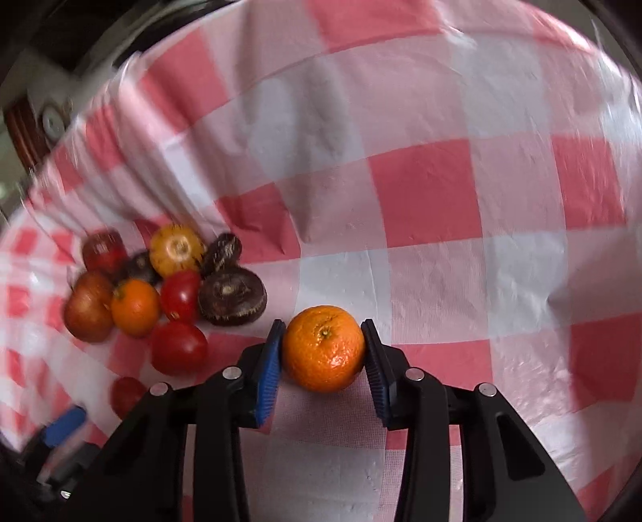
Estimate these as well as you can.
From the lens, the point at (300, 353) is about 94 mm away.
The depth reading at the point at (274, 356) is 90 mm.
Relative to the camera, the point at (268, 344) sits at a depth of 91 mm.
